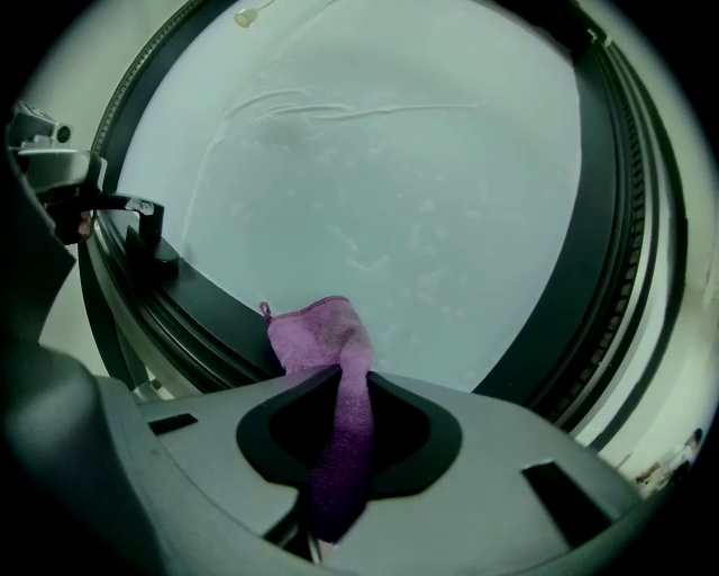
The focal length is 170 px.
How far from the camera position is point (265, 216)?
0.435 feet

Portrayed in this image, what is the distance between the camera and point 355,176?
12.0cm

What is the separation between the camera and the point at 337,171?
0.120 m

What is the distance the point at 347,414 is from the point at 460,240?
0.154 meters

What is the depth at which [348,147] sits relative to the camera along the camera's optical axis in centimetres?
11.4

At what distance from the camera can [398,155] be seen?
113 mm

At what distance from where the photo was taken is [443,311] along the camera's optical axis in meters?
0.141

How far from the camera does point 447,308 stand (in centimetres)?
14.0

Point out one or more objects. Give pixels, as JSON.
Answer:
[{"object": "purple cloth", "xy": [316, 333]}]

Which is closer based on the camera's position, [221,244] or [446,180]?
[446,180]

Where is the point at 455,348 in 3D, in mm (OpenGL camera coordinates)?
(93, -60, -148)

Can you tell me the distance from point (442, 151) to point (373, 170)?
0.195 ft

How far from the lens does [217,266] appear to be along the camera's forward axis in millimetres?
147

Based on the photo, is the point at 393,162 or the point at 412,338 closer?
the point at 393,162

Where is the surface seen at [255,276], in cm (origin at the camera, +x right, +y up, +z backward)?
(-10.0, 1.0, -14.6)

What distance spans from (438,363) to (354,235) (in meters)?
0.147

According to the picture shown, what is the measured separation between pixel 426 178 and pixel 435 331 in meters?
0.131
